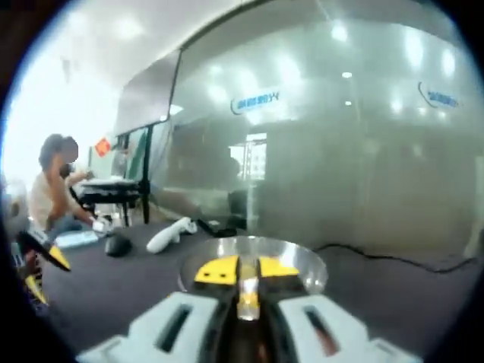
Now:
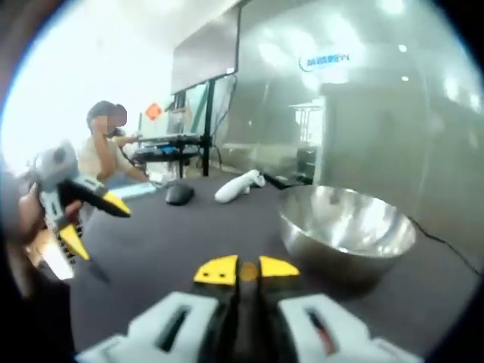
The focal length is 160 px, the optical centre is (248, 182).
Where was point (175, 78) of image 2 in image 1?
[120, 119]
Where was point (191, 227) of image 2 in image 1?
[126, 278]
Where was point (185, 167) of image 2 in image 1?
[129, 210]
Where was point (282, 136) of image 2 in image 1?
[214, 180]
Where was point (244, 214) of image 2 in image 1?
[172, 264]
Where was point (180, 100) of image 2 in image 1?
[123, 142]
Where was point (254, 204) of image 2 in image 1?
[183, 253]
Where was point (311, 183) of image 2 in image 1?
[243, 224]
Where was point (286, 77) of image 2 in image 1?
[218, 120]
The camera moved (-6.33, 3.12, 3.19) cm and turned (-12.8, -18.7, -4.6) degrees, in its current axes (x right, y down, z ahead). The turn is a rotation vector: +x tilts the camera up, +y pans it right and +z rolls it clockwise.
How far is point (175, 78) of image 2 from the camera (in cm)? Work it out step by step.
Match in image 1: (120, 119)
Lens distortion: too large to triangulate
Depth by eye ≈ 77.2 cm
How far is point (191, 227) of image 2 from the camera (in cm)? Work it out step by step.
Match in image 1: (126, 278)
Lens distortion: too large to triangulate
Depth by eye ≈ 26.8 cm
